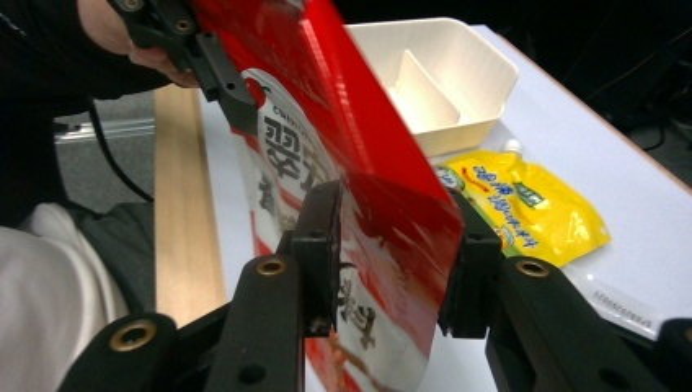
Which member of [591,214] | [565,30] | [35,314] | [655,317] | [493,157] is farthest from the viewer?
[565,30]

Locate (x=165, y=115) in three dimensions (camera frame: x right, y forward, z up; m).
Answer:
(-0.218, 0.429, 0.097)

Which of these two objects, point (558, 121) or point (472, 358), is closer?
point (472, 358)

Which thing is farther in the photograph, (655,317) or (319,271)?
(655,317)

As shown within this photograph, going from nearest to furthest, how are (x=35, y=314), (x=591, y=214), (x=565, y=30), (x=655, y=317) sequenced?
1. (x=35, y=314)
2. (x=655, y=317)
3. (x=591, y=214)
4. (x=565, y=30)

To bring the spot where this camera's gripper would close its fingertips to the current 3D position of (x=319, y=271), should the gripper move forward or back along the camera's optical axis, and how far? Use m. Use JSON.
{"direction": "back", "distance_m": 0.039}

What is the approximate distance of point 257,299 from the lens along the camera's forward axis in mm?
61

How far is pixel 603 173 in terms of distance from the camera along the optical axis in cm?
40.4

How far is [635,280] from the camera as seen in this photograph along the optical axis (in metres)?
0.315

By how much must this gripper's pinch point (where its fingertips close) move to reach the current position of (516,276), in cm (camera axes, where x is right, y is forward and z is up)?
(2.4, -4.5, -0.9)

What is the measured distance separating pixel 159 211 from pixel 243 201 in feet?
0.277

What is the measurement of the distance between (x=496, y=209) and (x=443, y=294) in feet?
0.901

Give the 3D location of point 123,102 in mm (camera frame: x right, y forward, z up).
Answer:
(-875, 1387, 368)

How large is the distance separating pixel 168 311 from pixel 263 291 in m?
0.263

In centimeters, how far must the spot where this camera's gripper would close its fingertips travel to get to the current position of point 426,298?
3.6

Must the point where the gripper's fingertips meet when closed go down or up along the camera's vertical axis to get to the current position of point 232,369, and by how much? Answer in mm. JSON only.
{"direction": "down", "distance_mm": 17}

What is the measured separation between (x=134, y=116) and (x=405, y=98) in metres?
1.264

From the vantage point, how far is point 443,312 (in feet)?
0.270

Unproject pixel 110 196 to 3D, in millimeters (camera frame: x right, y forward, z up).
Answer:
(-734, 1099, -4)

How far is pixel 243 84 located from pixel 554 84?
54.1cm

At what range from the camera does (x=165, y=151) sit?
0.391 meters

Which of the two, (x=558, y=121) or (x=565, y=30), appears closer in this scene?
(x=558, y=121)

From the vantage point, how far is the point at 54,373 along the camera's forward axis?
0.771 feet

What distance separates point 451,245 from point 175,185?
0.350m

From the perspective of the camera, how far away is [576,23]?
4.327 feet

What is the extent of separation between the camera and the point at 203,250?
316 millimetres

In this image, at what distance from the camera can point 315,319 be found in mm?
76
